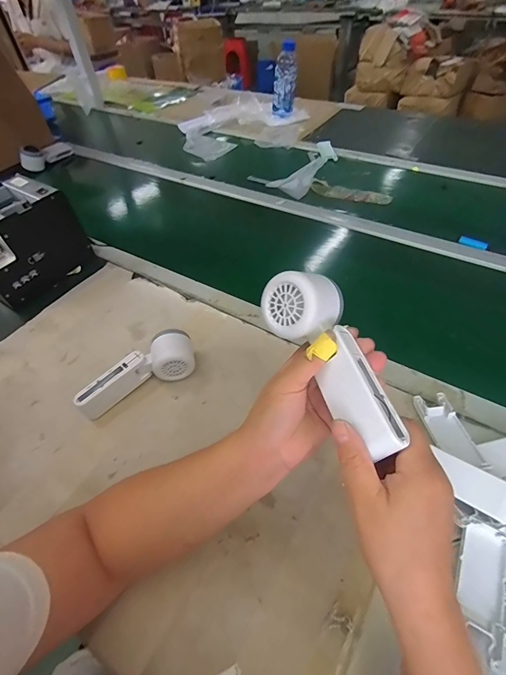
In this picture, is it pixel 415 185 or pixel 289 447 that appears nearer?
pixel 289 447

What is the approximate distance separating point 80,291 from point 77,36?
111.1 centimetres

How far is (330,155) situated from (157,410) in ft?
2.895

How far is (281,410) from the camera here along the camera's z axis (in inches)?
10.54

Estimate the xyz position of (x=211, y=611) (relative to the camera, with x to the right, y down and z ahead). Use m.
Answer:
(-0.038, 0.254, 0.310)

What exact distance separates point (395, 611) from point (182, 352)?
1.137 feet

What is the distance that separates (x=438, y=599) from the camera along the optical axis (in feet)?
0.663

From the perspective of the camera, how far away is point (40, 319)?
57.6 cm

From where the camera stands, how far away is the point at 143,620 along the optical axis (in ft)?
1.008

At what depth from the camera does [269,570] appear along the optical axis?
0.330 metres

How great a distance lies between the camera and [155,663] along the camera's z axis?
11.52 inches

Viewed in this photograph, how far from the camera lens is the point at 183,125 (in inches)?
43.76

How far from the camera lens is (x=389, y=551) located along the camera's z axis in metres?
0.207

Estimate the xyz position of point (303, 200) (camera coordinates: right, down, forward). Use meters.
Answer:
(0.125, -0.339, 0.827)

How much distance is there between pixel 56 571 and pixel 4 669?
7.4 cm

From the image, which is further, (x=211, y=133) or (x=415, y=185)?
(x=211, y=133)

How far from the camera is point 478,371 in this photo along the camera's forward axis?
2.131ft

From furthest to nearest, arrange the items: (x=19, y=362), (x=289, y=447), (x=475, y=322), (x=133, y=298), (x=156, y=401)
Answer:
(x=475, y=322), (x=133, y=298), (x=19, y=362), (x=156, y=401), (x=289, y=447)

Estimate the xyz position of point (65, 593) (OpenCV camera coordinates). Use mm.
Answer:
(-155, 213, 277)

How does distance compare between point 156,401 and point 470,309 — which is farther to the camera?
point 470,309

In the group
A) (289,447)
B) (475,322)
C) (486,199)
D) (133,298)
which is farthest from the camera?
(486,199)

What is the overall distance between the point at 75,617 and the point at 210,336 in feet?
1.169

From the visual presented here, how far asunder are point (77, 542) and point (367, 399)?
27.4cm
